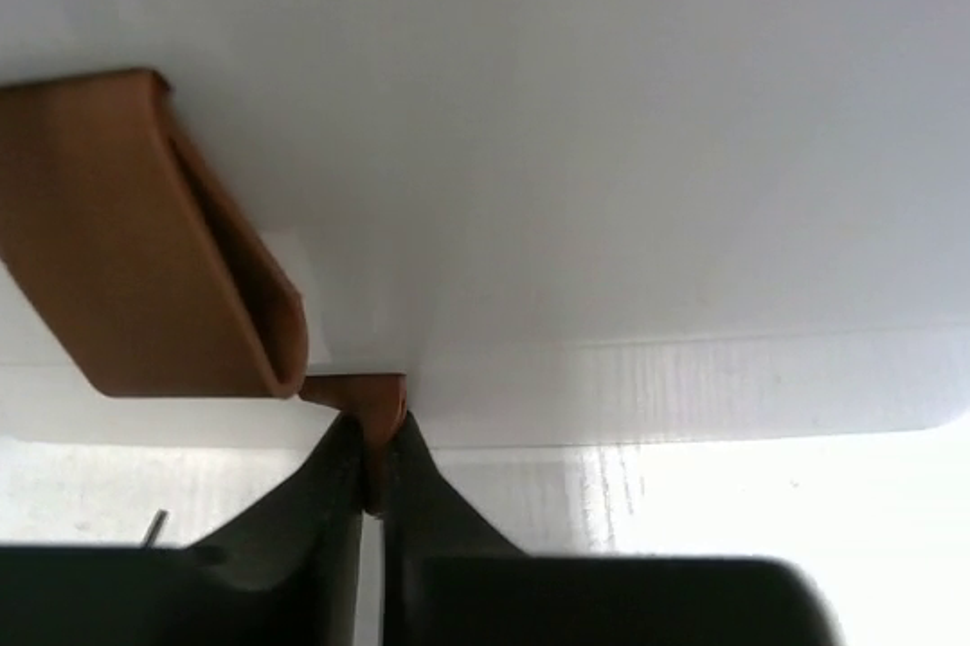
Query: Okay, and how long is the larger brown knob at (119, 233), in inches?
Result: The actual length of the larger brown knob at (119, 233) is close to 1.3 inches.
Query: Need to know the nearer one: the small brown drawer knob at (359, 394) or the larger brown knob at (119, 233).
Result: Of the small brown drawer knob at (359, 394) and the larger brown knob at (119, 233), the lower depth value goes to the larger brown knob.
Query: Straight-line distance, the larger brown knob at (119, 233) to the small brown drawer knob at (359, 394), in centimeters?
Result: The segment joining the larger brown knob at (119, 233) and the small brown drawer knob at (359, 394) has a length of 7.2 centimeters.
